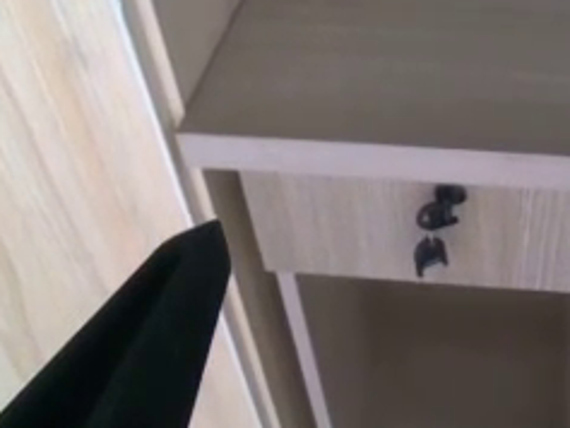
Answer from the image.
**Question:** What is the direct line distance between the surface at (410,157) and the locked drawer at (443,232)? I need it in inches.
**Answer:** roughly 3.1 in

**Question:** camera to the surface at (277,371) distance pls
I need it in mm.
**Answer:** roughly 760 mm

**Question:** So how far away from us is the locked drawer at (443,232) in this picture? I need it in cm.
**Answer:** roughly 55.3 cm

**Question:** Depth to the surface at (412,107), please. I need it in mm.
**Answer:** roughly 526 mm

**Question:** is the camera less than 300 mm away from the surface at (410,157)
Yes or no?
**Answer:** no

